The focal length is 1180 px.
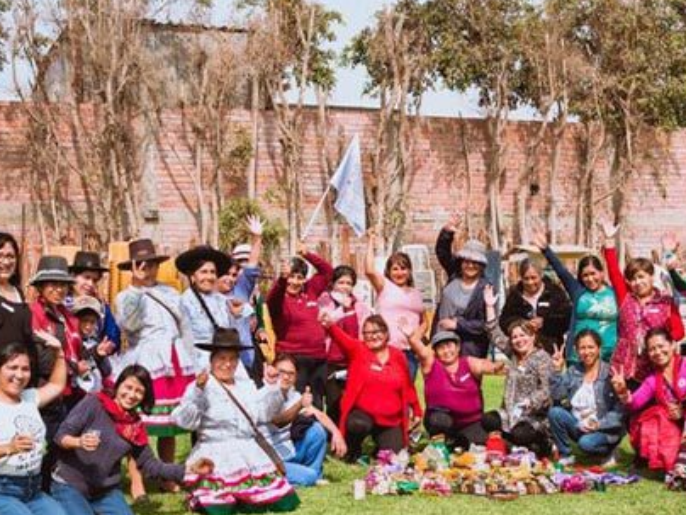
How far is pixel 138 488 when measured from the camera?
24.2 feet

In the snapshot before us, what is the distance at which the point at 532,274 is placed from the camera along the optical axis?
9.19 metres

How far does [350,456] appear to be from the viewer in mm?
8672

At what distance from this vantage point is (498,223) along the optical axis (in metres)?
18.7

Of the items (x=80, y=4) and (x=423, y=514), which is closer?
(x=423, y=514)

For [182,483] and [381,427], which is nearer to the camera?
[182,483]

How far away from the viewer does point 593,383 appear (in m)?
8.41

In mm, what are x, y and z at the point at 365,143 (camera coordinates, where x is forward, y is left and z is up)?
(18374, -359, 1770)

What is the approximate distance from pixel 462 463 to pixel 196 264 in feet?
7.39

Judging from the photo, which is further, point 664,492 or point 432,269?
point 432,269

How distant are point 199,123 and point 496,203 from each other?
486 centimetres

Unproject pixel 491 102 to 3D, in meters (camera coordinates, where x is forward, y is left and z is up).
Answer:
(18.81, -2.38, 2.47)

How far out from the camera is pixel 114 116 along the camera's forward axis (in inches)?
663

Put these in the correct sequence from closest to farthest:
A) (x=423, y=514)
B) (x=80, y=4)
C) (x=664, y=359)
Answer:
1. (x=423, y=514)
2. (x=664, y=359)
3. (x=80, y=4)

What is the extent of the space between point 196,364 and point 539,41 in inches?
474

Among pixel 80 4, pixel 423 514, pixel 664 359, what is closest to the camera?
pixel 423 514

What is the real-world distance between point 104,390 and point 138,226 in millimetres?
9733

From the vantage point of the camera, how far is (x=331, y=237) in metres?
18.0

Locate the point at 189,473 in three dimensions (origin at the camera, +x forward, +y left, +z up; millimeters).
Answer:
(6847, 888, -1248)

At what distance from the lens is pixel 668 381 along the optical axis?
8023 millimetres

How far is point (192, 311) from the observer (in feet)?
26.4

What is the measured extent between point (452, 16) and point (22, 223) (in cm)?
730

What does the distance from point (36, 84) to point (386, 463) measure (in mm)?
10445
